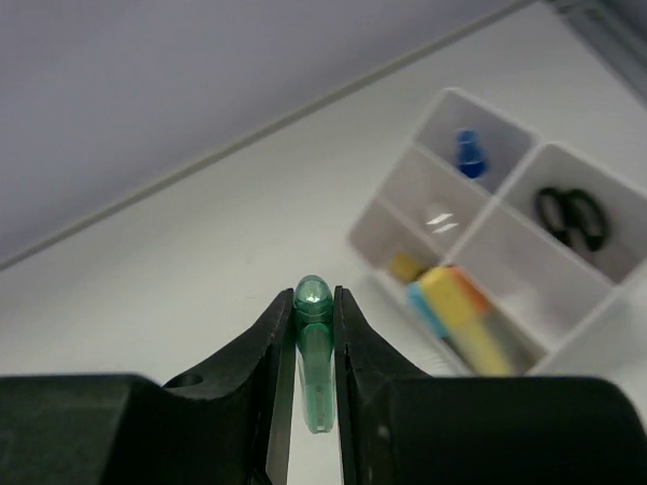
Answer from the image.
point (564, 256) camera distance: 26 centimetres
point (290, 105) camera distance: 62 centimetres
point (487, 303) camera distance: 29 centimetres
point (646, 23) camera distance: 45 centimetres
point (629, 298) camera distance: 34 centimetres
point (590, 60) camera distance: 45 centimetres
point (80, 341) range from camera: 58 centimetres
point (80, 341)–point (564, 256) distance: 59 centimetres
